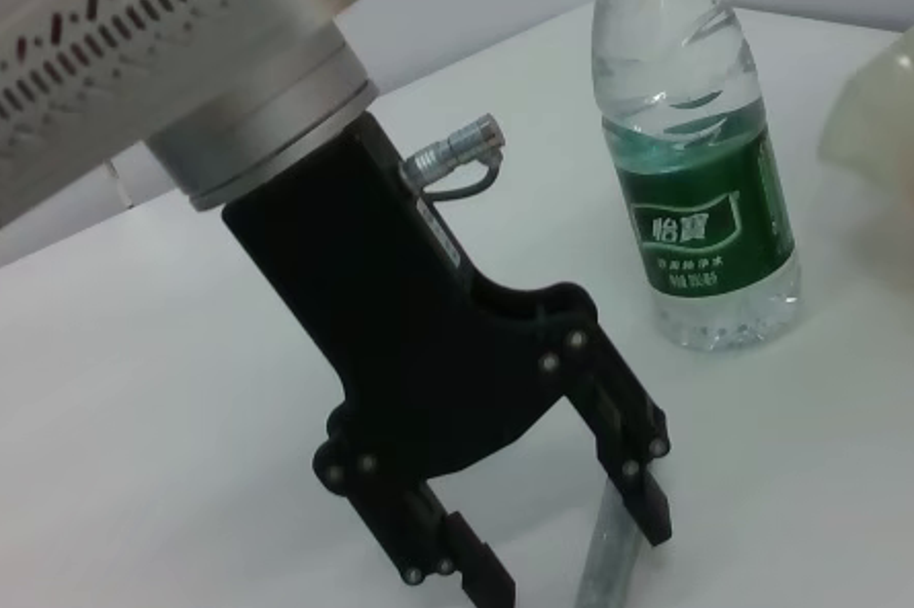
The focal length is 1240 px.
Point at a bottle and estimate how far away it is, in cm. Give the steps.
Position in the image: (676, 89)
Edge pixels: (604, 129), (758, 90)
Span in pixels = sqrt((758 - 604)^2 + (129 - 90)^2) = 159 px
Real span: about 5.6 cm
Distance from the camera = focal length * real span / span in pixels = 1240 * 5.6 / 159 = 43.7 cm
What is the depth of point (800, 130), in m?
0.65
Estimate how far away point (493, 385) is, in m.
0.33
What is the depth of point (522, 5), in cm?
95.8
